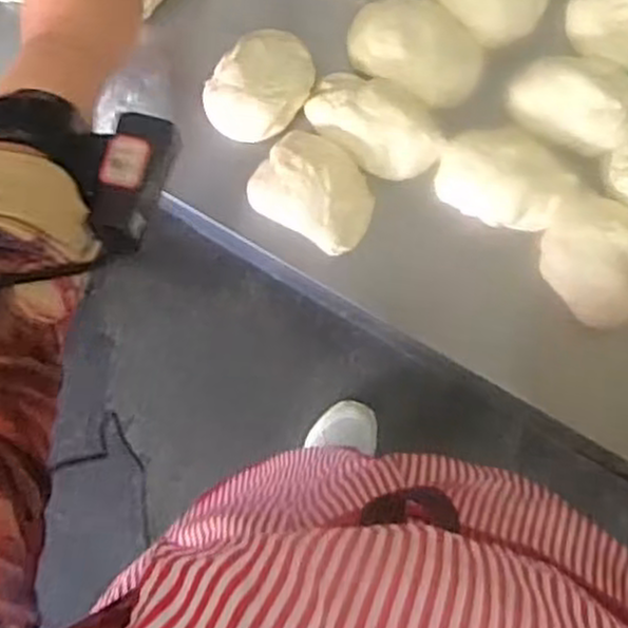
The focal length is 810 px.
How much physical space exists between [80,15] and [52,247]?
0.473 feet

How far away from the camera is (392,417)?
1306mm

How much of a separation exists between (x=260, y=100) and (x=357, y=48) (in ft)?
0.245

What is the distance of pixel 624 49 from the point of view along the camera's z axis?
504 millimetres

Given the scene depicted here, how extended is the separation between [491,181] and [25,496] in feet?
1.071

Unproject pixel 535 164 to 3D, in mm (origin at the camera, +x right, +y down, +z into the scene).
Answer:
(140, -97, 503)

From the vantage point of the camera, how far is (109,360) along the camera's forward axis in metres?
1.309

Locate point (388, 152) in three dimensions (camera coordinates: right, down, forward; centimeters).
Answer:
(4.8, -10.5, 50.9)

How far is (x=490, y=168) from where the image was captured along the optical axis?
50.4cm

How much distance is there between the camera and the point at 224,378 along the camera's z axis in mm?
1335

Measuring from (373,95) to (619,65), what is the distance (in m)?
0.163

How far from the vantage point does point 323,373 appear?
1317 millimetres

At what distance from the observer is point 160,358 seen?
1.325m

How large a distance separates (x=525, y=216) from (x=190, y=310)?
89.3 cm

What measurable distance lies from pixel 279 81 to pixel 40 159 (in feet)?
0.579

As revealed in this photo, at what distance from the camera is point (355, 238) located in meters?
0.516

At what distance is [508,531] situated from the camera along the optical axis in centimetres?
46.8

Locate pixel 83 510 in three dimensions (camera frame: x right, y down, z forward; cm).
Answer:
(-34.7, 28.4, 128.2)
